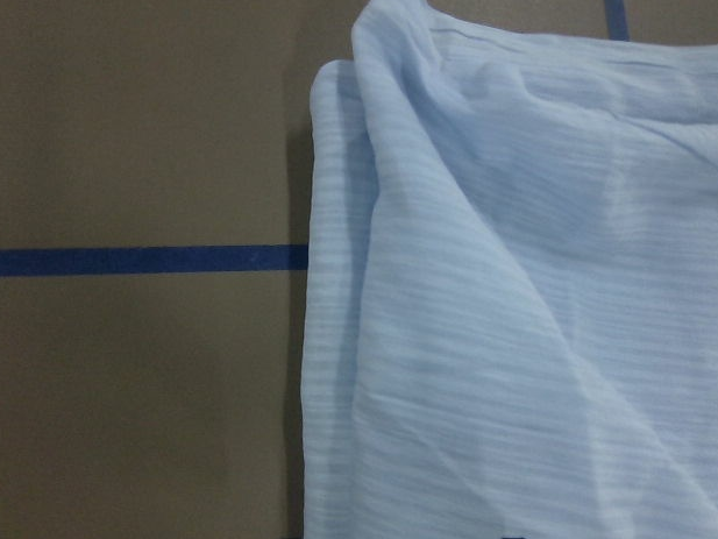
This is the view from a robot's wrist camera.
What's the camera's distance to the surface at <549, 126>? I need it in millimetres.
Answer:
183
Checking: how far is the surface at <264, 416> from my camera right now? I need it in millimetres.
Answer:
195
Check the photo: how much farther is the surface at <251, 78> than the surface at <402, 47>? I need it in millimetres.
Answer:
29
camera to the surface at <55, 334> distance pls
I need it in millimetres.
Answer:
191
